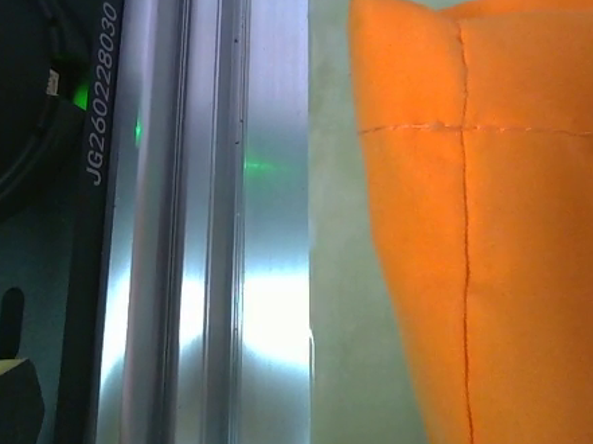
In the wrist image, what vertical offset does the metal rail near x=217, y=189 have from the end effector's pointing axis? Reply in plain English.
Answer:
Move 1.6 cm up.
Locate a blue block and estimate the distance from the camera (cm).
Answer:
I can't see the blue block here.
